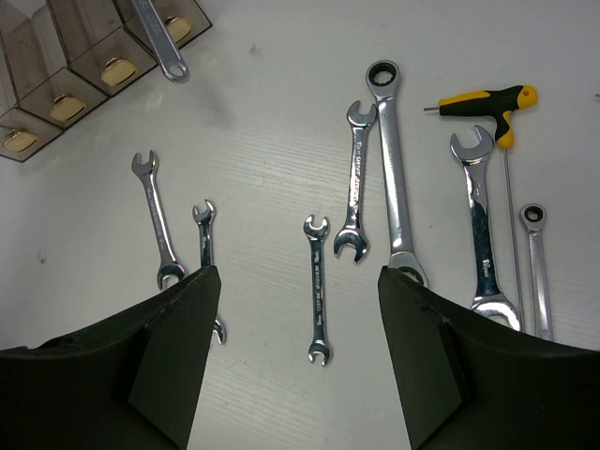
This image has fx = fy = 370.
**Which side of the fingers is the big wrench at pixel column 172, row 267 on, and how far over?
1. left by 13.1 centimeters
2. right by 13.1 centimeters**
1. left by 13.1 centimeters

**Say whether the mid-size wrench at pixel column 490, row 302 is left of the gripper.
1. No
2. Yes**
1. No

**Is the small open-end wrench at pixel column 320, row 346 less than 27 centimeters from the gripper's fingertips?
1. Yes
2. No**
1. Yes

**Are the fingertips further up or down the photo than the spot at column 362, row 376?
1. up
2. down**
1. up

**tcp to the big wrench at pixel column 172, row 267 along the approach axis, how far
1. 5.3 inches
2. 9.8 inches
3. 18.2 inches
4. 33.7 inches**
1. 5.3 inches

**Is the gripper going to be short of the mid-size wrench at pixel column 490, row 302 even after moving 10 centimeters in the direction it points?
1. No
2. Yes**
1. No

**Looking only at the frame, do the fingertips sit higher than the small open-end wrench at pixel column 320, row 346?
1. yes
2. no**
1. yes

